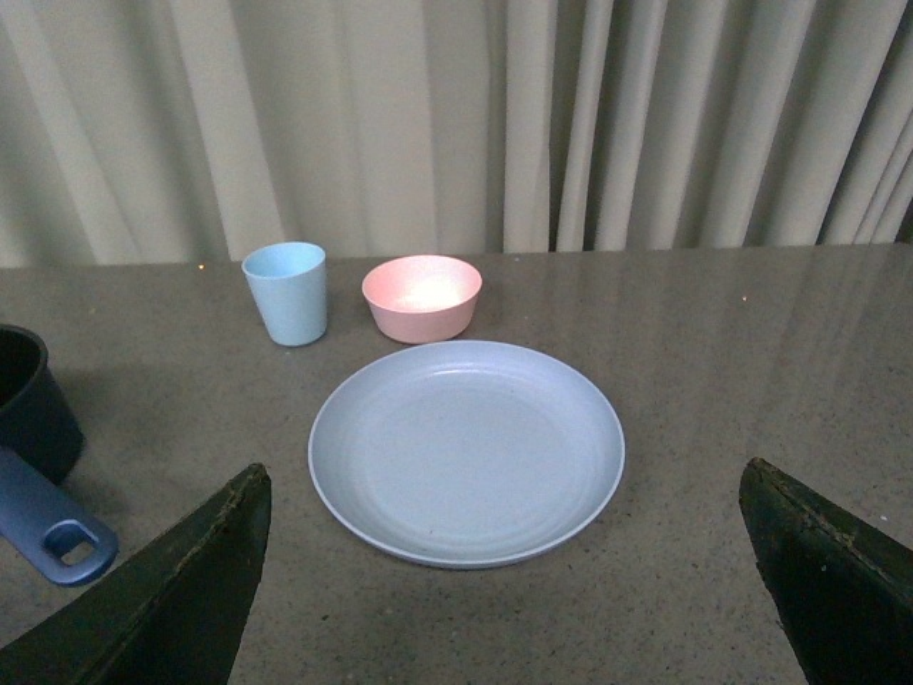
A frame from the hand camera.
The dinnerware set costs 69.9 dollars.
Q: vertical offset, wrist-cam image, gripper line to the pot handle seen at x=52, y=535
Use cm.
A: down: 14.1 cm
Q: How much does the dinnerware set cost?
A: The dinnerware set costs 69.9 dollars.
Q: In the left-right direction, how far is the pot handle seen at x=52, y=535 from the fingers? Use cm.
A: left: 20.1 cm
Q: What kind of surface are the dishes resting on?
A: A brownish-grey speckled tabletop
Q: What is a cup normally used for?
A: Holding drinks
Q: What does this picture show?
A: A pale plate, a pink bowl, a light blue cup and a dark pan with a blue handle sit on a table in front of a light curtain, with dark gripper fingers at the bottom edges.
